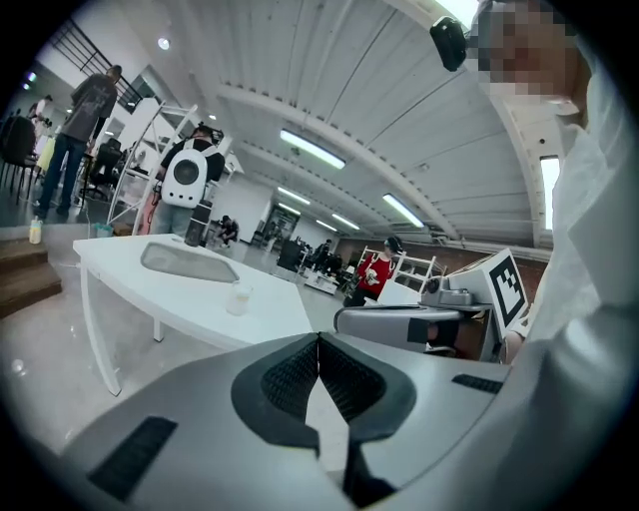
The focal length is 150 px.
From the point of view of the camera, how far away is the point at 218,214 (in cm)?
455.5

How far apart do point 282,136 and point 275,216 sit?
2766mm

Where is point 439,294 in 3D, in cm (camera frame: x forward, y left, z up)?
(13.8, -13.3, -4.2)

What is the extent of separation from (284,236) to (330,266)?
180.3 cm

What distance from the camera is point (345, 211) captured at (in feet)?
15.692

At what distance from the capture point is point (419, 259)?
3320 mm

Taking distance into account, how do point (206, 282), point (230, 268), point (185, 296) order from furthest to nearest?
point (230, 268) > point (206, 282) > point (185, 296)

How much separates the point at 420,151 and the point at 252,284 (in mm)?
2604

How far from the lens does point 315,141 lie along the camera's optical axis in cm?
248.2

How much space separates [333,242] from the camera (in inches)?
202.78

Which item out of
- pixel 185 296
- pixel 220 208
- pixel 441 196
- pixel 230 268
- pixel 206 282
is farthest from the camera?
pixel 220 208

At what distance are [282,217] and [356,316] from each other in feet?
16.118

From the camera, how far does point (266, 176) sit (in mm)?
4600

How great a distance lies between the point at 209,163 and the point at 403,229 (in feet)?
15.481

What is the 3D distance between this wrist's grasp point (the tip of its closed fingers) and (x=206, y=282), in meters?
0.506

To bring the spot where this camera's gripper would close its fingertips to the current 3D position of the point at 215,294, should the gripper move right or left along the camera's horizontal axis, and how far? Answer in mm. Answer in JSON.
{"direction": "left", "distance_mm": 327}

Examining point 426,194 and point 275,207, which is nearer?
point 426,194

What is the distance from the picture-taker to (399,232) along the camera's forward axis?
427.3 cm

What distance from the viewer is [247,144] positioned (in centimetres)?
331.0

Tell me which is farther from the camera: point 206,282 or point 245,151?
point 245,151

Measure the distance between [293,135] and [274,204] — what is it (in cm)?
283.6

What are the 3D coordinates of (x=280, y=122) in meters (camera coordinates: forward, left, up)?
(2.219, 0.725, 2.501)

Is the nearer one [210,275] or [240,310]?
[240,310]

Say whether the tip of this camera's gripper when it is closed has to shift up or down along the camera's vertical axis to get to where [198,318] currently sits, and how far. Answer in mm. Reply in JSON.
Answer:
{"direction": "down", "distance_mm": 89}

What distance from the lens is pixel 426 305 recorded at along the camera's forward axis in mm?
154

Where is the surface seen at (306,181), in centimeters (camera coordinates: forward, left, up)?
(437.0, 40.3, 232.8)

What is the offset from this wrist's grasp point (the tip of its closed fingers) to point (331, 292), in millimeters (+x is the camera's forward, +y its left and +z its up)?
(4190, -365, -1009)
